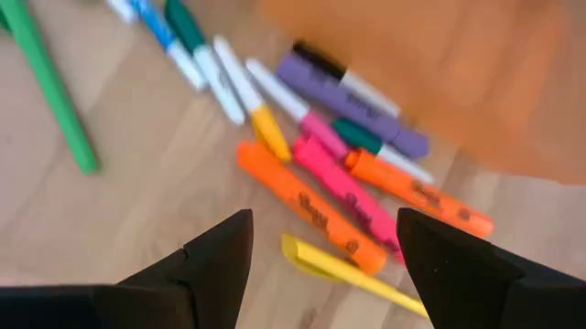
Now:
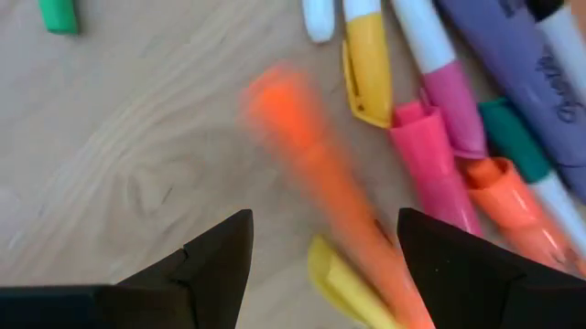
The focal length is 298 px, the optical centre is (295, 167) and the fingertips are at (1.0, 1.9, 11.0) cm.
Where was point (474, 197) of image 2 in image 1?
[354, 175]
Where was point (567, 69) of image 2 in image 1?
[361, 97]
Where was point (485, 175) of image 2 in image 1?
[352, 160]
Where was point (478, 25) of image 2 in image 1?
[313, 92]
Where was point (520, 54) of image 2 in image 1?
[337, 98]
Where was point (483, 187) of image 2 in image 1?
[354, 167]
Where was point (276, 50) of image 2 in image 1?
[220, 137]
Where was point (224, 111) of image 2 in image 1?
[201, 181]
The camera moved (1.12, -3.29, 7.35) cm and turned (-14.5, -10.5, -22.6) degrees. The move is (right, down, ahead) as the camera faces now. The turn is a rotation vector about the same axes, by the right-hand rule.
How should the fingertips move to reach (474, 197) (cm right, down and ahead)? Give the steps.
In image 1: (354, 175)
Lens distortion: small
Without the rotation = (354, 175) rotated by (14.5, 10.5, 22.6) degrees = (421, 134)
Shift in y = 134 - 197 = -63 px
Pixels from centre = 134 - 167 = -33 px
Depth = (focal length * move down - pixels from centre * move ahead) / shift = (298 * (-3.29) - (-33) * 7.35) / (-63) = (-980.42 - (-242.55)) / (-63) = -737.87 / (-63) = 11.7 cm
Right of the camera = (x - centre x) * depth / focal length = (474 - 295) * 11.7 / 298 = 7.0 cm
Down from the camera = (y - centre y) * depth / focal length = (197 - 167) * 11.7 / 298 = 1.2 cm
Offset = (right, down, depth) - fingertips = (7.0, 1.2, 11.7) - (1.0, 1.9, 11.0) = (6.0, -0.7, 0.7) cm
Would the fingertips close on that exact spot? no
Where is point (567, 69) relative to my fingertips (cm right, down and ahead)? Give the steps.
In image 1: (361, 97)
Lens distortion: small
Without the rotation = (361, 97) rotated by (14.5, 10.5, 22.6) degrees = (472, 53)
Shift in x = 472 - 567 = -95 px
Pixels from centre = 472 - 295 = 177 px
Depth = (focal length * move right - pixels from centre * move ahead) / shift = (298 * 1.12 - 177 * 7.35) / (-95) = (333.76 - 1300.95) / (-95) = -967.19 / (-95) = 10.2 cm
Right of the camera = (x - centre x) * depth / focal length = (567 - 295) * 10.2 / 298 = 9.3 cm
Down from the camera = (y - centre y) * depth / focal length = (69 - 167) * 10.2 / 298 = -3.4 cm
Offset = (right, down, depth) - fingertips = (9.3, -3.4, 10.2) - (1.0, 1.9, 11.0) = (8.3, -5.3, -0.8) cm
Would the fingertips close on that exact spot? no
